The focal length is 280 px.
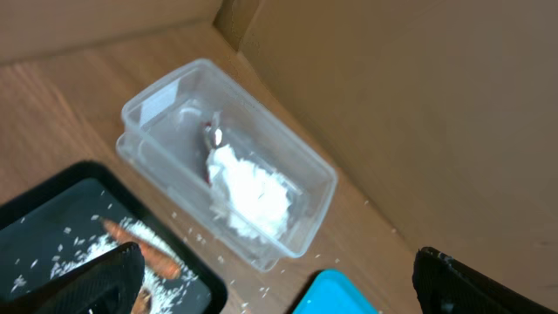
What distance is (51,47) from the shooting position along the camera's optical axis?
44.0 cm

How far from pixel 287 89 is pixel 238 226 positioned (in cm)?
36.2

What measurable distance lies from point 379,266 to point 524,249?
0.264m

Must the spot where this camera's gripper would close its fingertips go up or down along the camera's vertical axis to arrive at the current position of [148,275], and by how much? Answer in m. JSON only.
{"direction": "down", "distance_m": 0.124}

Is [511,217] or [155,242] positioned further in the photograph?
[511,217]

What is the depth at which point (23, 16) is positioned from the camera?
1.243 feet

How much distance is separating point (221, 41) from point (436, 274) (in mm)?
697

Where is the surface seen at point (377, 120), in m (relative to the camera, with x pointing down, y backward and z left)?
(-0.075, -0.575, -0.197)

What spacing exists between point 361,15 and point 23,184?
56.9 cm

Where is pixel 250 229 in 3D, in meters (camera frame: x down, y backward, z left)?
(0.113, -0.444, 0.046)

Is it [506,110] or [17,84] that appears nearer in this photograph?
[17,84]

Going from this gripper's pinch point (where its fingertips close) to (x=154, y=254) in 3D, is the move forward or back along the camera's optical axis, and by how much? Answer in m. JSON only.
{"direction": "forward", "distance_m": 0.278}

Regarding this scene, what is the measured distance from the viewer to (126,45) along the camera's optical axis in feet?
1.754

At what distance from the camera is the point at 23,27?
0.390m

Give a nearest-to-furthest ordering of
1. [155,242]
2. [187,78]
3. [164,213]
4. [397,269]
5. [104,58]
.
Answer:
[155,242], [164,213], [187,78], [104,58], [397,269]

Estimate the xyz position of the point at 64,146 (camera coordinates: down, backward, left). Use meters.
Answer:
(-0.015, -0.400, 0.308)

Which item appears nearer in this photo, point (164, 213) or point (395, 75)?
point (164, 213)

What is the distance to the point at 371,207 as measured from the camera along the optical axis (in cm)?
67.5

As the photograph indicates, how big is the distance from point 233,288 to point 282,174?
0.746ft

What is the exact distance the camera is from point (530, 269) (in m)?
0.538

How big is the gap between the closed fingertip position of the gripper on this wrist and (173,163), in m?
0.316

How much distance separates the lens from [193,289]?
39.9 cm

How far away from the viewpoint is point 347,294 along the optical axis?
517 mm

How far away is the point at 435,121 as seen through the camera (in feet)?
1.668

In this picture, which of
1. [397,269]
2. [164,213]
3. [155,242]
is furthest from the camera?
[397,269]

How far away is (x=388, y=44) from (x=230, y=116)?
0.311 m

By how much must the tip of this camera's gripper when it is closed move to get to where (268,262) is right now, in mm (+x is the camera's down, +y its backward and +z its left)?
(140, -377, 19)
